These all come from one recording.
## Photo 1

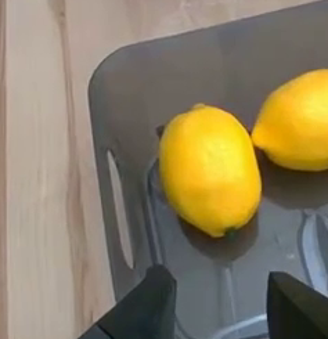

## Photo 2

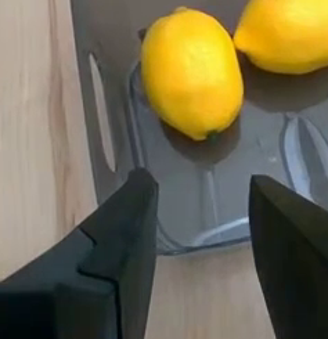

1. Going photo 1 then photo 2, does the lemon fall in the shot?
no
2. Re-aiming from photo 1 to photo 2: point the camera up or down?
down
